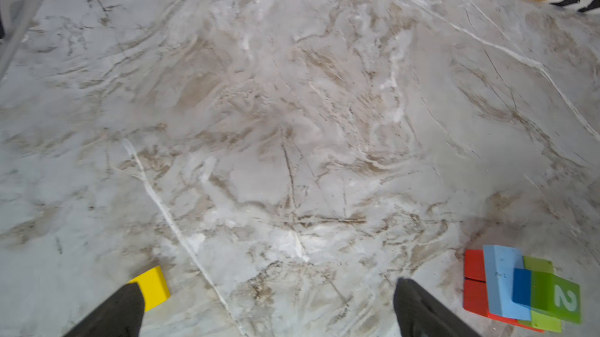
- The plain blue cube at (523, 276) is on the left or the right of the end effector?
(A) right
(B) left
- (A) right
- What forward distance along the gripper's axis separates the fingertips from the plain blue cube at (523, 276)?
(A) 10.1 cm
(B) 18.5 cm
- (A) 10.1 cm
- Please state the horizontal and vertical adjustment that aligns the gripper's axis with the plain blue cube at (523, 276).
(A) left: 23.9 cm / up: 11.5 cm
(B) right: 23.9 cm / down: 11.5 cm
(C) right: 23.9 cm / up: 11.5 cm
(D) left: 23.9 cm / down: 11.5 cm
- (B) right: 23.9 cm / down: 11.5 cm
